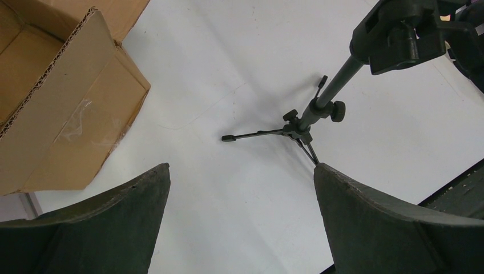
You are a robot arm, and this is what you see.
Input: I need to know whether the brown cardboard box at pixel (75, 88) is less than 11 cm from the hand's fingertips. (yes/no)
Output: No.
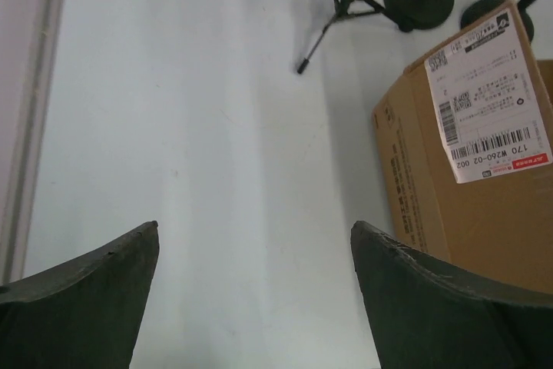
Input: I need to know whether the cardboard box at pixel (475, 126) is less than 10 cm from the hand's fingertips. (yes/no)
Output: No.
